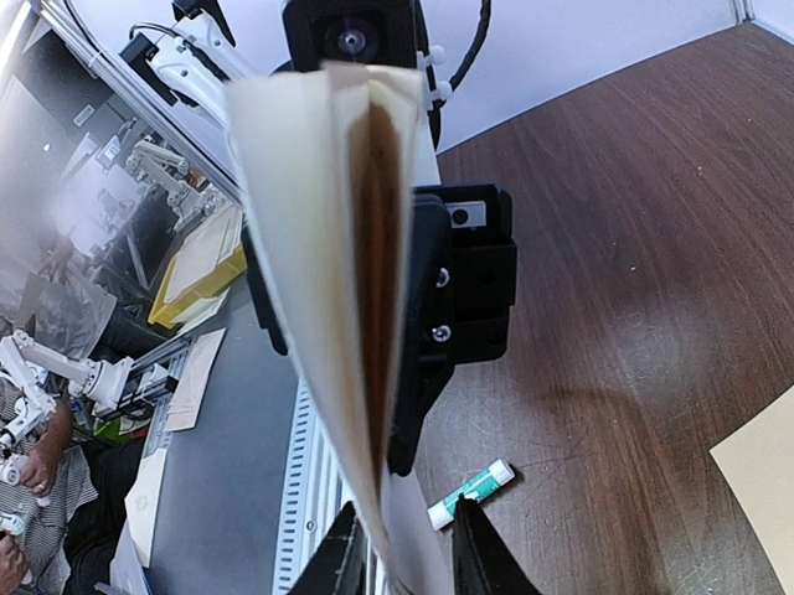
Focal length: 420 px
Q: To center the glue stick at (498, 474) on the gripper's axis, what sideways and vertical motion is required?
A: It's 7.2 cm to the right and 16.4 cm down in the gripper's frame.
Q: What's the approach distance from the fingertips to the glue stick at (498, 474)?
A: 16.1 cm in the pointing direction.
